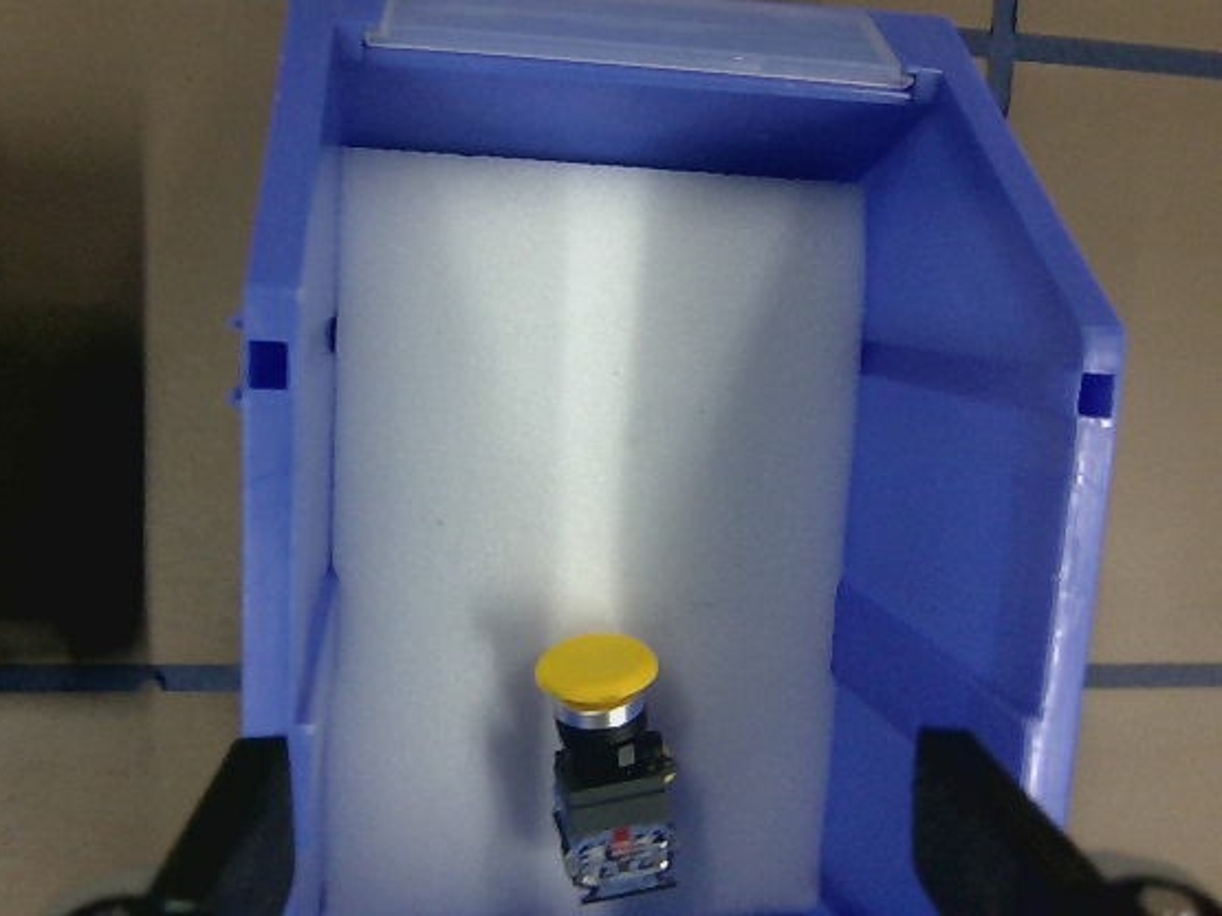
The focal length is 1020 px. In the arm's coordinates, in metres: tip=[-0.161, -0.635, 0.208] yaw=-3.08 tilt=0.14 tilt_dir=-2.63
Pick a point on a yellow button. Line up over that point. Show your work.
Yellow button: at (597, 672)
Where the gripper would land: (492, 538)
Gap right in the picture ≈ 0.030 m
Gap up in the picture ≈ -0.039 m
Picture right, in the arm's axes = (cos(yaw), sin(yaw)) = (cos(-3.08), sin(-3.08)) = (-0.998, -0.062)
Picture up, in the arm's axes = (-sin(yaw), cos(yaw)) = (0.062, -0.998)
Move = gap right × picture right + gap up × picture up = 0.030 × (-0.998, -0.062) + (-0.039) × (0.062, -0.998) = (-0.032, 0.037) m
Target = tip + move = (-0.161, -0.635) + (-0.032, 0.037) = (-0.193, -0.598) m
Length of the move = √((-0.032)² + 0.037²) = 0.049 m
Lined up before the move (within 0.02 m)? 0.049 ≥ 0.02, so no
